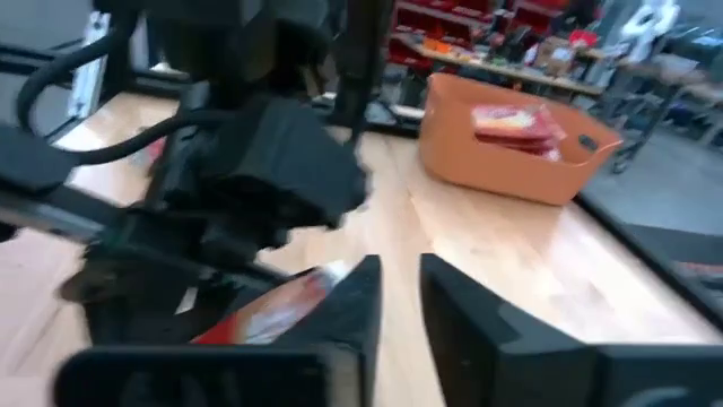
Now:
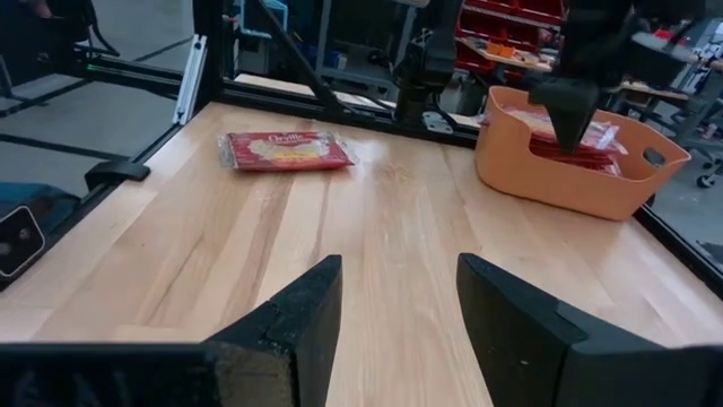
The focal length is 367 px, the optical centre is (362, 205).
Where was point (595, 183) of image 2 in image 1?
[537, 169]
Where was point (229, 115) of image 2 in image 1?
[143, 107]
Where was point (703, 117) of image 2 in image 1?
[614, 109]
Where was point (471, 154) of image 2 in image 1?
[415, 144]
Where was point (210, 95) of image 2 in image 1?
[120, 85]
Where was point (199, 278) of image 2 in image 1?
hidden
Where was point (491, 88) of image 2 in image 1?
[433, 78]
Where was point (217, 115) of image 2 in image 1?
[128, 107]
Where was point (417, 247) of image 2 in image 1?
[363, 245]
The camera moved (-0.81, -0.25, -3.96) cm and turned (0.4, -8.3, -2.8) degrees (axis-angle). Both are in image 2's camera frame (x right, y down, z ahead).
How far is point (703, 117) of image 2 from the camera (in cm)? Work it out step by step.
Match in image 1: (614, 109)
Lens distortion: small
With the camera's turn undone = (614, 109) rotated by (-0.4, 8.3, 2.8) degrees = (706, 115)
Disparity in x = 706 − 703 = 3 px, too small to triangulate
Estimated depth ≈ 284.4 cm
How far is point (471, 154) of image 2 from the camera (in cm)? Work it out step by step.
Match in image 1: (415, 144)
Lens distortion: small
With the camera's turn undone = (415, 144) rotated by (-0.4, 8.3, 2.8) degrees = (474, 149)
Disparity in y = 149 − 154 = -5 px, too small to triangulate
Estimated depth ≈ 65.5 cm
